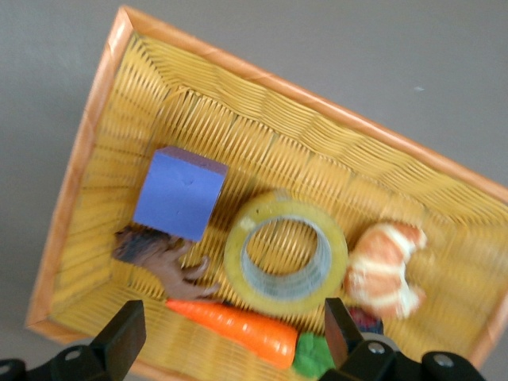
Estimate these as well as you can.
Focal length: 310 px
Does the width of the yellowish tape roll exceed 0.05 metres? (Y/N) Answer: Y
